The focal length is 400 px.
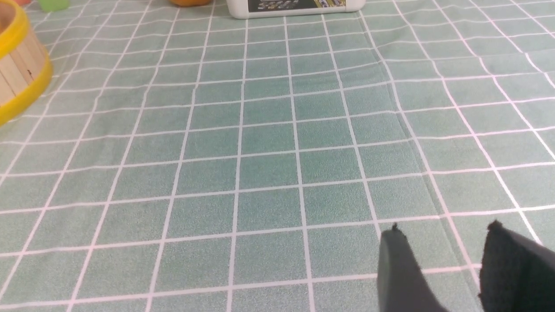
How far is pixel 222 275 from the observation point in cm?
24.9

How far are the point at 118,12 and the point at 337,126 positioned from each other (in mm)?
421

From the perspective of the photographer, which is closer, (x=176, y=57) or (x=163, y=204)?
(x=163, y=204)

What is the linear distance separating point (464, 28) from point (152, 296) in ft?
1.369

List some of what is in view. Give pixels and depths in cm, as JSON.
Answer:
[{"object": "basket", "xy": [13, 71], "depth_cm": 40.7}]

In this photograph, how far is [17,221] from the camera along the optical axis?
30.7 centimetres

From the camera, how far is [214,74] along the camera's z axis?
0.432 metres

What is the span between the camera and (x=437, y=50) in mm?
419

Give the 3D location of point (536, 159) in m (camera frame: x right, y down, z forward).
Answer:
(0.190, 0.003, 0.291)

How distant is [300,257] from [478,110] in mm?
207

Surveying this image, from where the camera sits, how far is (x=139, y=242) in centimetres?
27.7

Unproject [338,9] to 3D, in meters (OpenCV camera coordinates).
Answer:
(0.077, -0.183, 0.506)

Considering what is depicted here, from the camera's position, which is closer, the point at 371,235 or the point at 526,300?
the point at 526,300

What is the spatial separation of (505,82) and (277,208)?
0.813 ft

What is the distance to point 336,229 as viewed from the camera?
264 millimetres

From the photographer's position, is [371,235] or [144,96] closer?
[371,235]

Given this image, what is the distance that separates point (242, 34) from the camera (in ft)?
1.621

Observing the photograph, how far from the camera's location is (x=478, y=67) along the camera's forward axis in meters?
0.389
